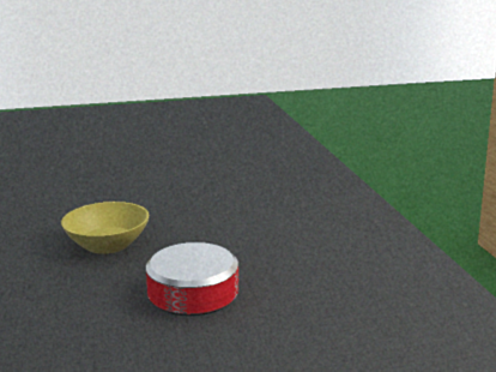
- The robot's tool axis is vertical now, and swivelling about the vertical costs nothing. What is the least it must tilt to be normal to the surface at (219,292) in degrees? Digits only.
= 90
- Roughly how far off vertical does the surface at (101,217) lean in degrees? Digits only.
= 37
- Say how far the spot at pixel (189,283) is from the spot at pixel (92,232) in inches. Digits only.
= 8.2
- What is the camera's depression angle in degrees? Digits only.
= 20
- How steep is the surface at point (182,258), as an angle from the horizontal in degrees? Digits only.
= 0
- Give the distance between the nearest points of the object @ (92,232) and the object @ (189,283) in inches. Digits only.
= 2.4
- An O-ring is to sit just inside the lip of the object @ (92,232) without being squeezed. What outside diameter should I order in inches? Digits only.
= 3.5
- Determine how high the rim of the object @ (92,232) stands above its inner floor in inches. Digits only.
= 0.9
